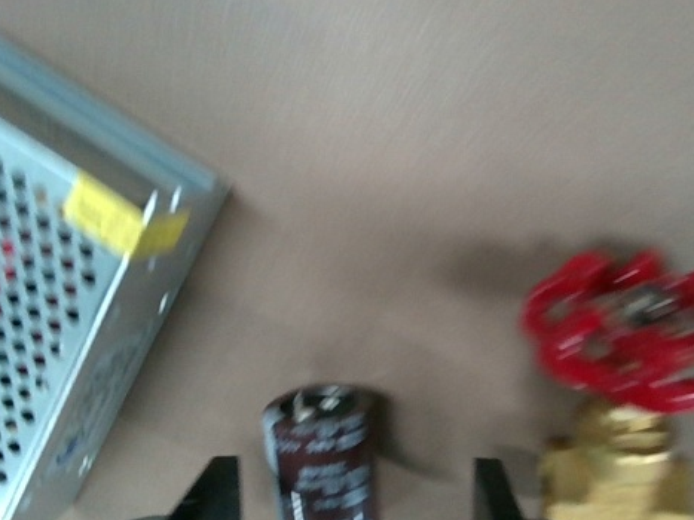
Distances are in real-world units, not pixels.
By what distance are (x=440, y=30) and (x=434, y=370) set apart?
9.0 cm

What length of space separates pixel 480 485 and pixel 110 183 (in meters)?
0.11

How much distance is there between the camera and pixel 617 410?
12.8cm

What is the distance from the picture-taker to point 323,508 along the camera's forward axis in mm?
148

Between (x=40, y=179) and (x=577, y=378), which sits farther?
(x=40, y=179)

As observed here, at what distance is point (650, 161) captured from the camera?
5.43 inches

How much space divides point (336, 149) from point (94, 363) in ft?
0.27

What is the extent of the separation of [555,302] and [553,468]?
4.7 centimetres

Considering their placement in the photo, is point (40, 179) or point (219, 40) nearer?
point (40, 179)

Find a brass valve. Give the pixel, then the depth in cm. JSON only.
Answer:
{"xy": [624, 480], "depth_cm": 12.9}

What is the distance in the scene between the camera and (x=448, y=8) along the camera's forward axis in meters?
0.14

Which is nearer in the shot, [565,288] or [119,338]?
[565,288]

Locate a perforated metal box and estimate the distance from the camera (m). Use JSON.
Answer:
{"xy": [15, 340], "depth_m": 0.148}

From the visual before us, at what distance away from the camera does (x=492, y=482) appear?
0.14 m

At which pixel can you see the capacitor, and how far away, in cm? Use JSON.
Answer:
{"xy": [323, 504], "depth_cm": 14.8}

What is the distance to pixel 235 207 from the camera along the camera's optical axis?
0.549 feet

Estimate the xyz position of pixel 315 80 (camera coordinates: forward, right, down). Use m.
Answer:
(0.155, -0.008, -0.047)

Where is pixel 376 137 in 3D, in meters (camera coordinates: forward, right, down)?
(0.154, 0.008, -0.032)

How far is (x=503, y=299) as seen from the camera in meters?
0.15

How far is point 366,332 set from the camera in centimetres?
16.4
